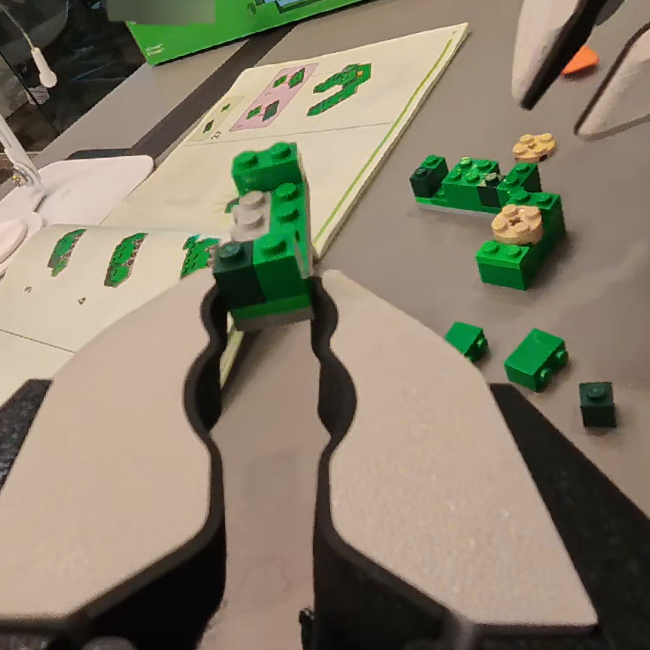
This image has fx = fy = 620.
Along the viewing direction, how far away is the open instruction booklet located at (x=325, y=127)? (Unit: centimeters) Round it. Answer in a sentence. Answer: The open instruction booklet located at (x=325, y=127) has a depth from the camera of 36 cm.
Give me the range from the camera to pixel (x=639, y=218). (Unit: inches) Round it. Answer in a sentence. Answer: From the viewpoint of this photo, pixel (x=639, y=218) is 9 in away.
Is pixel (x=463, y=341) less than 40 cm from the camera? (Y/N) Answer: Y
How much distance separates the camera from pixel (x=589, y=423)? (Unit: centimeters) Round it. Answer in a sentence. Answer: The camera is separated from pixel (x=589, y=423) by 18 cm.
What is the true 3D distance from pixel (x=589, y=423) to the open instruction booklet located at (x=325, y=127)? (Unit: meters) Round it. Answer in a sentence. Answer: From pixel (x=589, y=423) to the open instruction booklet located at (x=325, y=127) it is 0.24 m.
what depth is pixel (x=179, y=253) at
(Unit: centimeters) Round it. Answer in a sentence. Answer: In this image, the depth of pixel (x=179, y=253) is roughly 27 cm.
